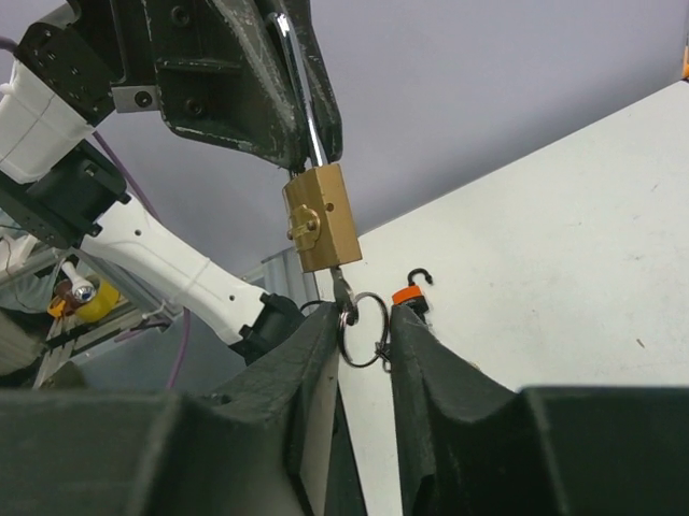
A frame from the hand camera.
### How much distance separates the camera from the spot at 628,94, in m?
Depth: 0.80 m.

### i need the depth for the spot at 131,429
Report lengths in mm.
Somewhere near 33 mm.

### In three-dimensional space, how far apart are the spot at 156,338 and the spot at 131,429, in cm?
It's about 90 cm.

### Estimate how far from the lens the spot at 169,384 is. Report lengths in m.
Approximately 0.76 m.

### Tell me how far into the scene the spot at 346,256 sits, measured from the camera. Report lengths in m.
Looks like 0.12 m.

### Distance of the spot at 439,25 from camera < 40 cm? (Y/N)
N

